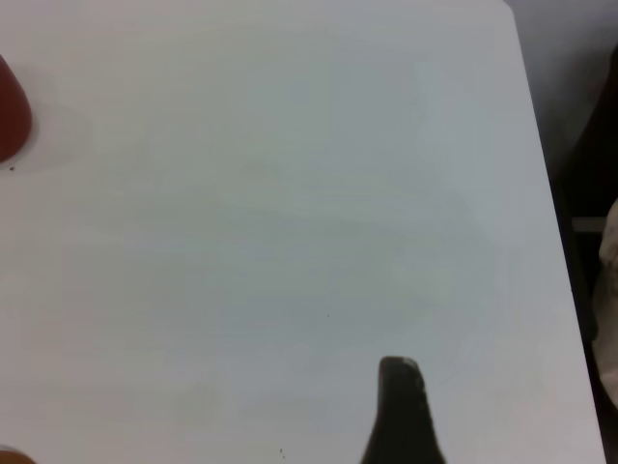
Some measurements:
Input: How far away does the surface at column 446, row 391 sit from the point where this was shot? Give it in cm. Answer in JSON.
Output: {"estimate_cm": 44.7}
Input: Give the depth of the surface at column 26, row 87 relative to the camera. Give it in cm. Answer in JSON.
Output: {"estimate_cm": 55.8}
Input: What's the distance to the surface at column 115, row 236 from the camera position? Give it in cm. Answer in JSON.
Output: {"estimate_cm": 48.8}
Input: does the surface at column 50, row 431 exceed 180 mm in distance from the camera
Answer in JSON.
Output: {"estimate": true}
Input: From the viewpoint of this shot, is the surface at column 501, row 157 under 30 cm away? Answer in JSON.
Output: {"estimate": false}
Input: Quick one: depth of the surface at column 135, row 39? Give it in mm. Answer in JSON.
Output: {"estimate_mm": 604}
